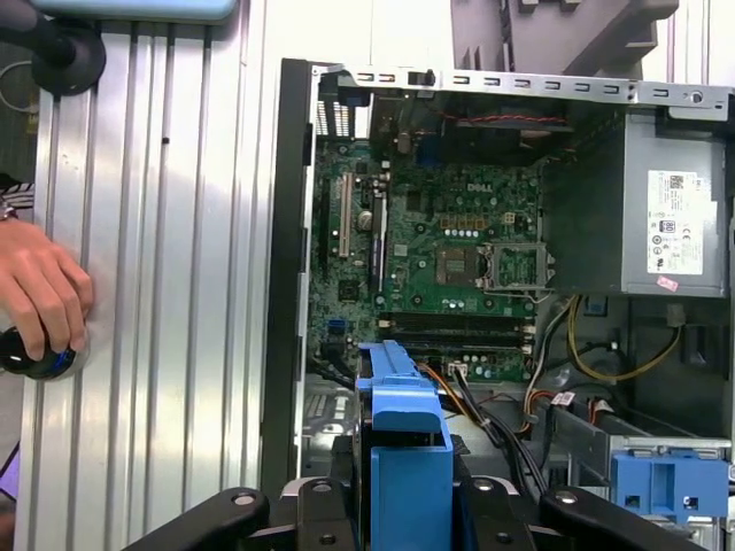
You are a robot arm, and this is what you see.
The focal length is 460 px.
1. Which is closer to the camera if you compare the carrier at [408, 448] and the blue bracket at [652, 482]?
Pretty sure it's the carrier.
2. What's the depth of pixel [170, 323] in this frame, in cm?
It's 48.5 centimetres away.
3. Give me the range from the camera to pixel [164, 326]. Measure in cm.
48.5 centimetres, roughly.
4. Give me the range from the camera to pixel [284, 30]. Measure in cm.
That's 50.1 centimetres.
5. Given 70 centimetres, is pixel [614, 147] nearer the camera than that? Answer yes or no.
yes
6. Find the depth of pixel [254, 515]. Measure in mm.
100 millimetres.
